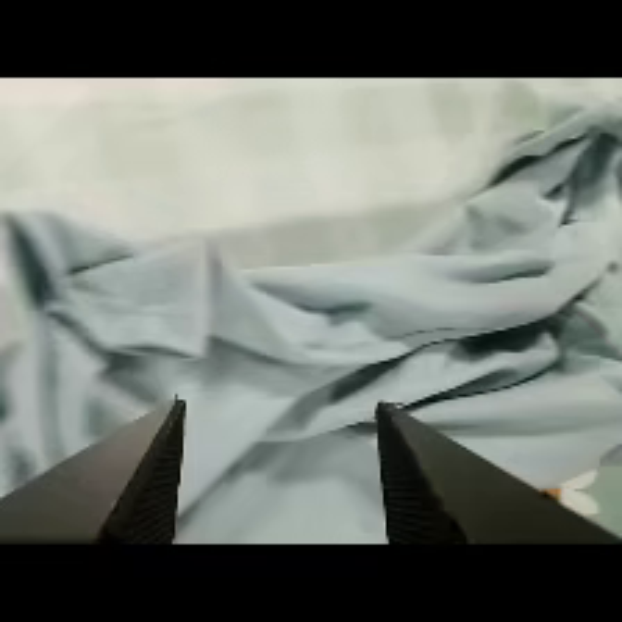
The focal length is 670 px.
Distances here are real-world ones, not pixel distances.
How far are point <401, 223> and point <51, 101> from each other? 21.7 centimetres.
Point <195, 151> is less than 60 centimetres from camera, true? Yes.
Camera-to-point <401, 223> range? 42.4 centimetres.
Work out how far point <95, 423> is from the camera's viewpoint. 31.5 centimetres.
Find the distance between point <226, 298> and the camera. 34.5 centimetres.
Give me the depth of point <143, 392>. 32.7 centimetres.
